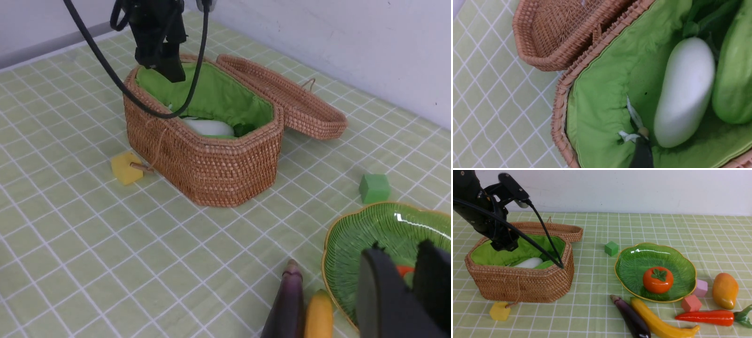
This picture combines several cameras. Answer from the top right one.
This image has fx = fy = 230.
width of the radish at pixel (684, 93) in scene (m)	0.05
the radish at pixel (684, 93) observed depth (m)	0.24
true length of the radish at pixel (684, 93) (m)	0.12
